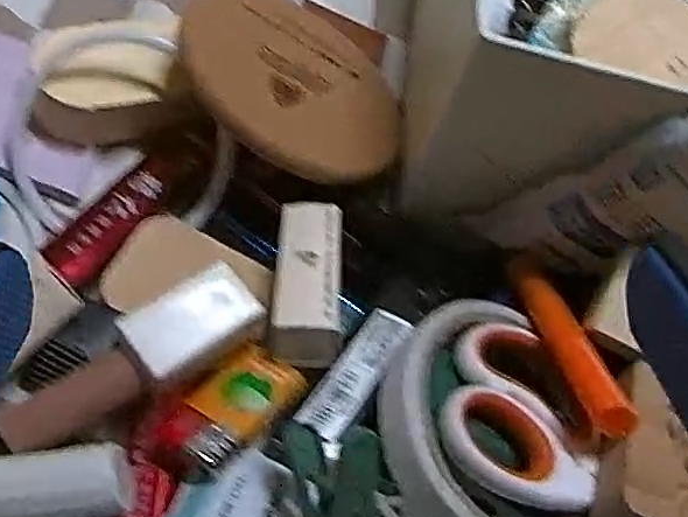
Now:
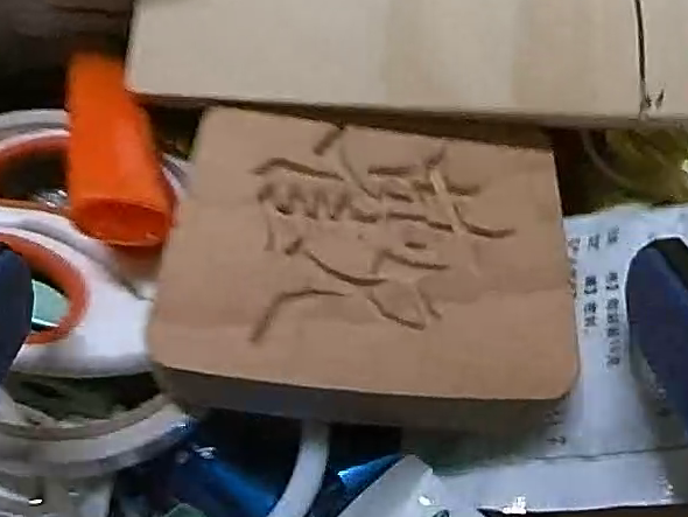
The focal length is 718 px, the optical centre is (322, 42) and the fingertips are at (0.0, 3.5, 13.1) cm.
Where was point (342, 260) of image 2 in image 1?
out of view
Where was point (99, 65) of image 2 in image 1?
[554, 294]
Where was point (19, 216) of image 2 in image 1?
[507, 386]
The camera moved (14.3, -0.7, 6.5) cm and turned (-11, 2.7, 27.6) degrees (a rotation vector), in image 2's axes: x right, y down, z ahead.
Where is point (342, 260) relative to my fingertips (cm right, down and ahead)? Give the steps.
In image 1: out of view, so can't triangulate
Depth by eye ≈ 12.3 cm
Right of the camera ≈ 0.4 cm
Down from the camera ≈ 3.9 cm
Offset = (right, down, depth) − fingertips = (0.4, 3.9, 12.3) − (0.0, 3.5, 13.1) = (0.4, 0.4, -0.8) cm
Is that point where the fingertips would close? yes
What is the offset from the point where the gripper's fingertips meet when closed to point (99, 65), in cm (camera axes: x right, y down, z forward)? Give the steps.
In image 1: (554, 294)
Lens distortion: too large to triangulate
Depth by eye ≈ 17.3 cm
Right of the camera ≈ -5.6 cm
Down from the camera ≈ 0.6 cm
Offset = (right, down, depth) − fingertips = (-5.6, 0.6, 17.3) − (0.0, 3.5, 13.1) = (-5.6, -2.9, 4.2) cm
Is that point where the fingertips would close? no
